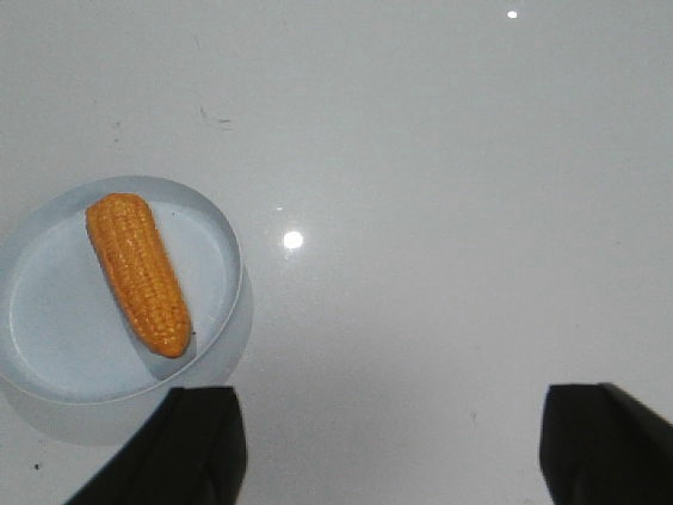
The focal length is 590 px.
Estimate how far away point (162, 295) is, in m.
0.402
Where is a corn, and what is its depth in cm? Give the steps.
Position in the image: (125, 239)
Edges: (109, 194), (171, 357)
Size in the image = √((171 - 109)² + (357 - 194)²) = 174 px
Physical size ≈ 12.9 cm
Depth = focal length · physical size / size in the image = 590 · 12.9 / 174 = 43.7 cm
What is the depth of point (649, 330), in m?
0.436
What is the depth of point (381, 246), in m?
0.464
